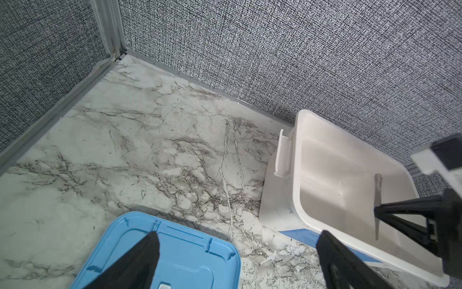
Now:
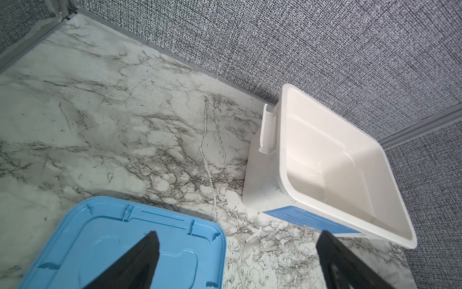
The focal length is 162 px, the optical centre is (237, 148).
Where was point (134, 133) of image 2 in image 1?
[164, 155]
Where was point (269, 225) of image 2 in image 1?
[284, 249]
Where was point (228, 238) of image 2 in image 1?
[243, 258]
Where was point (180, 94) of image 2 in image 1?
[204, 119]
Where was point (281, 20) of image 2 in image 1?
[299, 50]
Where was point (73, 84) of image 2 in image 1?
[120, 114]
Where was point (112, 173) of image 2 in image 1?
[145, 191]
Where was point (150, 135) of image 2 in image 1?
[177, 156]
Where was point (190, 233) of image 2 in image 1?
[207, 250]
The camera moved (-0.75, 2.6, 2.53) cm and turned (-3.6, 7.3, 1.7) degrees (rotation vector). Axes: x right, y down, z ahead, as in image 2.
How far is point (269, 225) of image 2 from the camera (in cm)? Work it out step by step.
In image 1: (284, 249)
Lens distortion: small, but non-square pixels can throw off triangulation
Estimated depth ≈ 37.3 cm
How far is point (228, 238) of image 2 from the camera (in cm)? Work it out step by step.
In image 1: (243, 258)
Lens distortion: small, but non-square pixels can throw off triangulation
Estimated depth ≈ 32.1 cm
